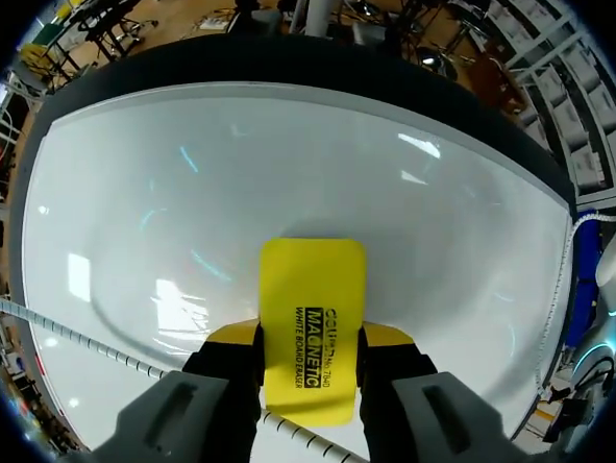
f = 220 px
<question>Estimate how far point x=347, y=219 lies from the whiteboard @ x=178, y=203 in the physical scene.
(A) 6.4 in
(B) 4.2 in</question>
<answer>B</answer>
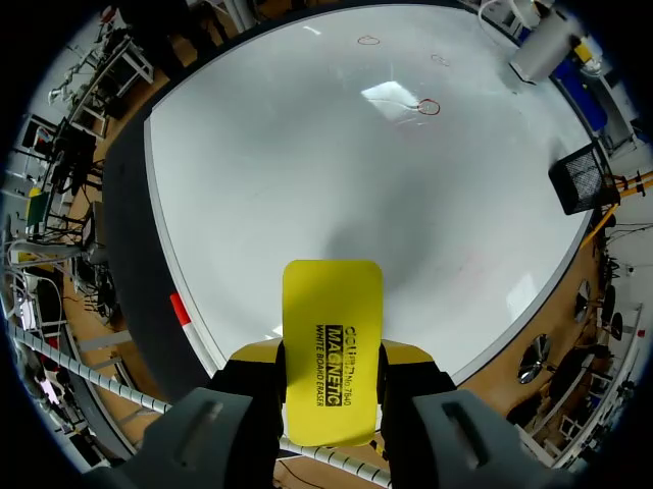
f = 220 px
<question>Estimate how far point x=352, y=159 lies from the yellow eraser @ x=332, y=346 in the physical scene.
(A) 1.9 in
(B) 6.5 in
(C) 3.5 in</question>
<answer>B</answer>
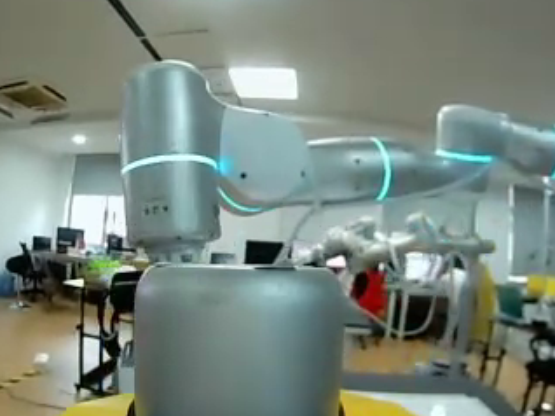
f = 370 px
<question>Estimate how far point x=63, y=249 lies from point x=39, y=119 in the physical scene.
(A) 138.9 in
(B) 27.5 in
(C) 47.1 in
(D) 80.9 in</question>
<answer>D</answer>
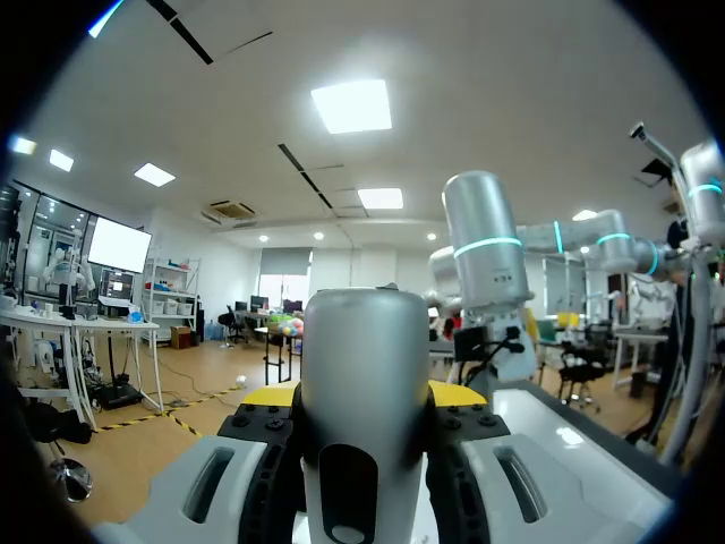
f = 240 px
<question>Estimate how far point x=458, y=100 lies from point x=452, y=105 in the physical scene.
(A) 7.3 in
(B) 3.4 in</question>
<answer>B</answer>
